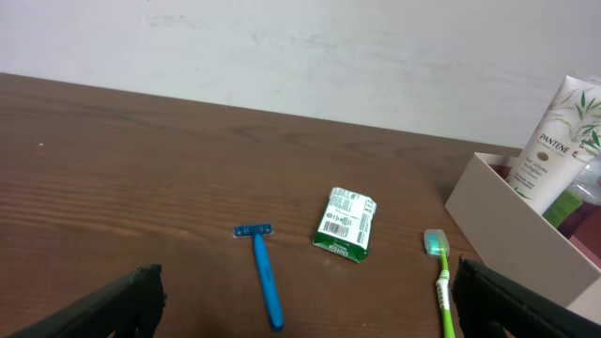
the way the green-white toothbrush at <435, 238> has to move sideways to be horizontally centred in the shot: left.
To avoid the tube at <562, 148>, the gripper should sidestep left.
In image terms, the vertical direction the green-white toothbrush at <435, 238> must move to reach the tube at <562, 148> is up.
